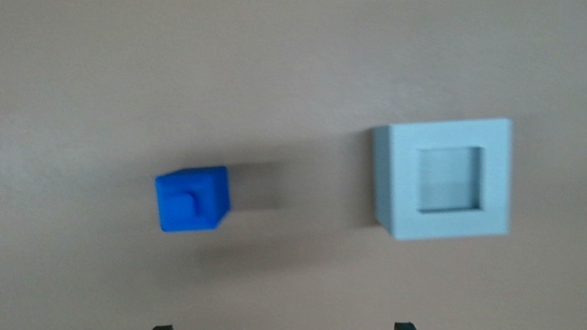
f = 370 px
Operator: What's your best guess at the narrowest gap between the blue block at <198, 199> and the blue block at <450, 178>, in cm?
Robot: 13.4
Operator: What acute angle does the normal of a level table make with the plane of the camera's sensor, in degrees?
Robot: 85
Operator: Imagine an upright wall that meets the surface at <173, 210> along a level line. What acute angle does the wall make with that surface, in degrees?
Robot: 87
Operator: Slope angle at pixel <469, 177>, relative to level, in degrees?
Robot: 7
